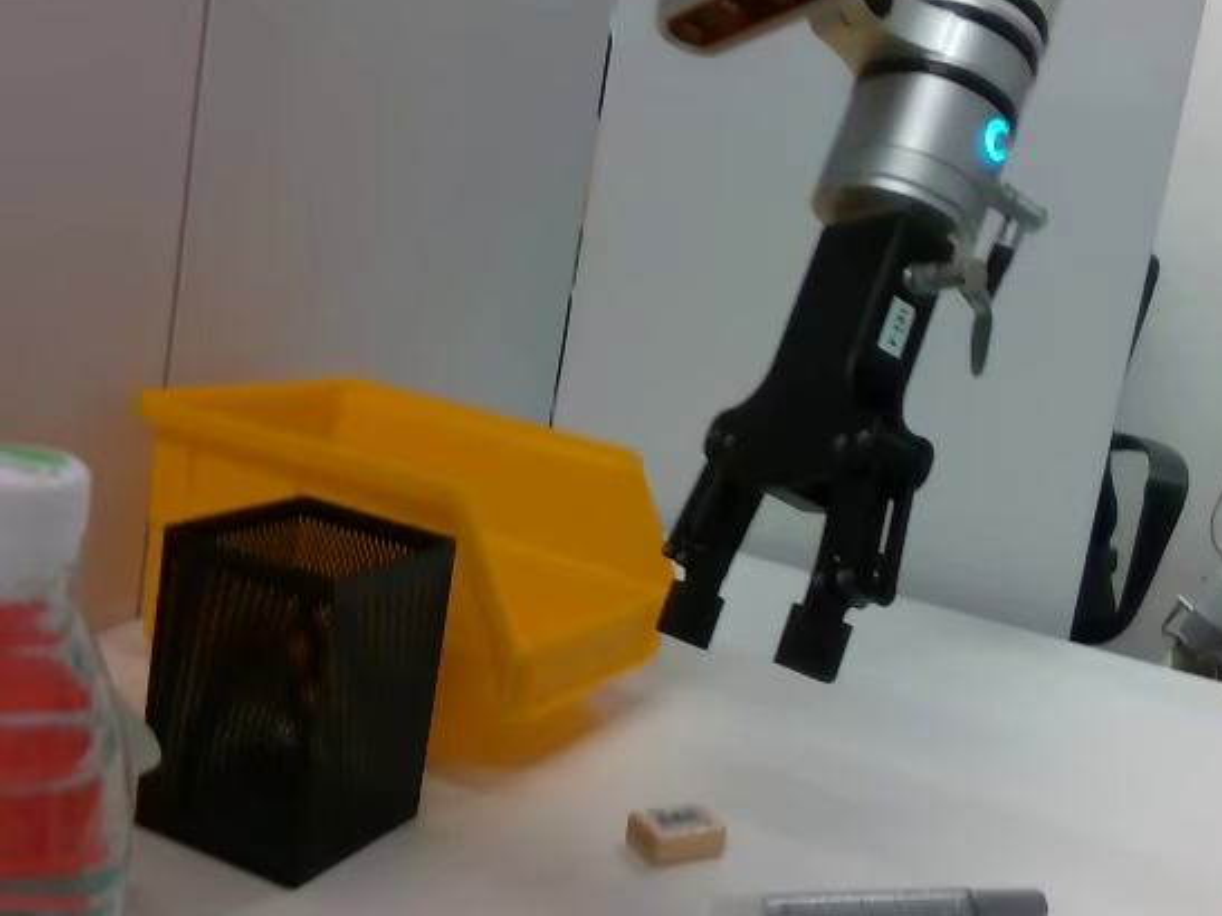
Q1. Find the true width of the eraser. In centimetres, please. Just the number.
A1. 2

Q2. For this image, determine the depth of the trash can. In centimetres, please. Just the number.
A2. 54

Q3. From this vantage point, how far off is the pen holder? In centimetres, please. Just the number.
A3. 45

